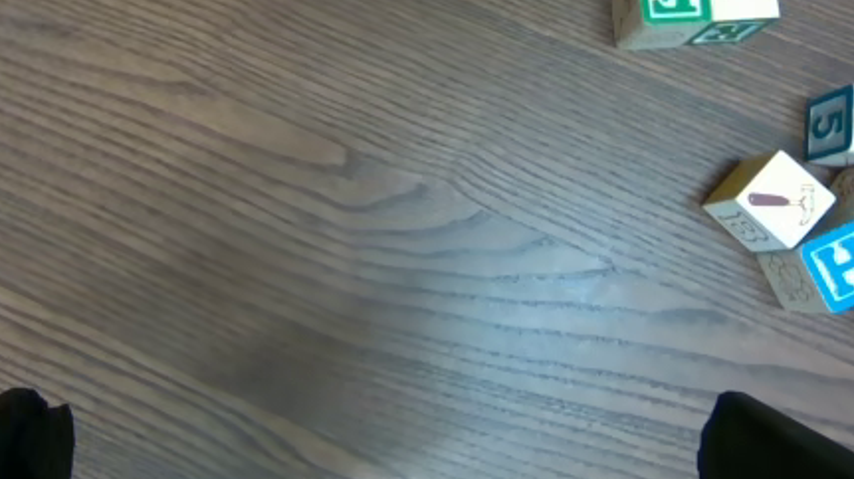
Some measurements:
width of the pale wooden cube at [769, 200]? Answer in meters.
0.038
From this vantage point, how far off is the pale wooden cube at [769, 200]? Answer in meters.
0.265
